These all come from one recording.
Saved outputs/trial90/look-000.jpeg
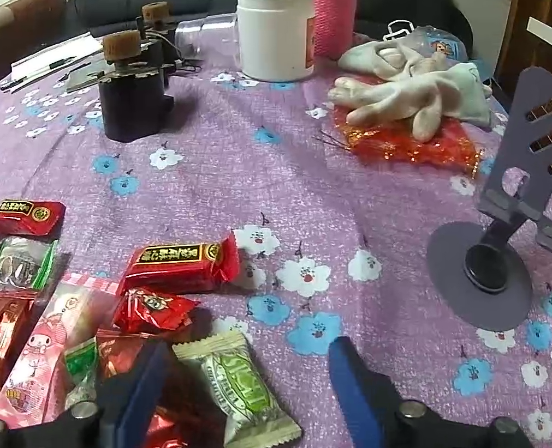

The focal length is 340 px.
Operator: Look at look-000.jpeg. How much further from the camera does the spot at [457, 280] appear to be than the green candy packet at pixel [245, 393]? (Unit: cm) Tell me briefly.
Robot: Looks like 6.4 cm.
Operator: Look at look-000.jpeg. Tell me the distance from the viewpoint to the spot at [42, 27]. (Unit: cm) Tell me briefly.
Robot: 120.2 cm or so.
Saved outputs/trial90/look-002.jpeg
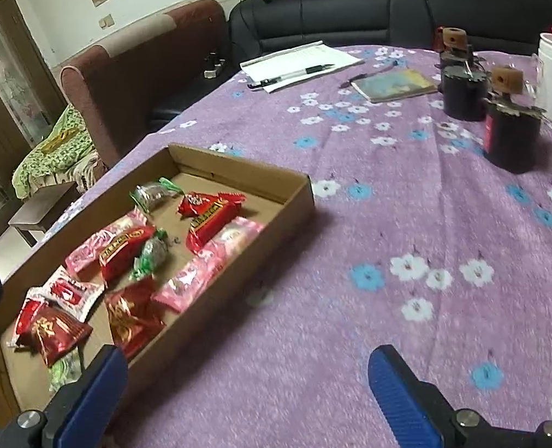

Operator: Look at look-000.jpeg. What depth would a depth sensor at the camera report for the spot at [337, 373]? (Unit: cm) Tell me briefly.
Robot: Its depth is about 10.4 cm.
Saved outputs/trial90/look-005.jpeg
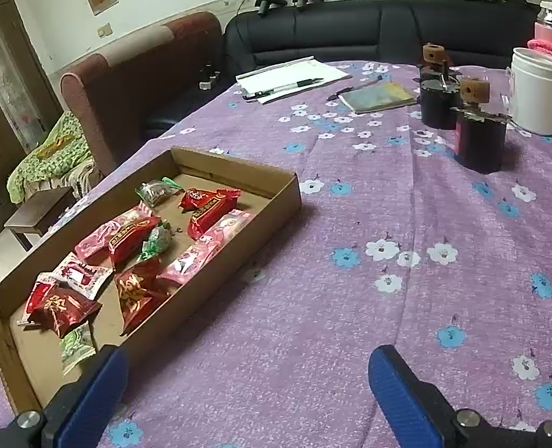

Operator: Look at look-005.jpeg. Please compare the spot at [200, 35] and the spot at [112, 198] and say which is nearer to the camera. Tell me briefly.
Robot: Closer: the spot at [112, 198]
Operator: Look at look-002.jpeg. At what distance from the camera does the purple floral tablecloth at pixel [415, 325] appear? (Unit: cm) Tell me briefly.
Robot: About 18.6 cm.
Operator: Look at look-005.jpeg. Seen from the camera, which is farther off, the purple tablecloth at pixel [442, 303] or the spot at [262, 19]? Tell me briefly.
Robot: I'd go with the spot at [262, 19].
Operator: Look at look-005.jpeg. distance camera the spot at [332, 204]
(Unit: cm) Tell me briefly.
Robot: 31.5 cm.
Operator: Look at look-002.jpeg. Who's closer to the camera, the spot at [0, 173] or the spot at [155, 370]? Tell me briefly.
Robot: The spot at [155, 370], I think.
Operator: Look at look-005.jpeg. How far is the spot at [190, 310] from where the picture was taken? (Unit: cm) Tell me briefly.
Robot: Roughly 24.0 cm.
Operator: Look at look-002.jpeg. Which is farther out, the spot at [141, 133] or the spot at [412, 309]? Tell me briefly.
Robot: The spot at [141, 133] sits farther back.
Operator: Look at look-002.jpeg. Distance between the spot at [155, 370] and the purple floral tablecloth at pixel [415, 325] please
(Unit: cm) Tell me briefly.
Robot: Looks like 16.3 cm.
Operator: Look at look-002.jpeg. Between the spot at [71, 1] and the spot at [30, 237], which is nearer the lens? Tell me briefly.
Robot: The spot at [30, 237], by the look of it.
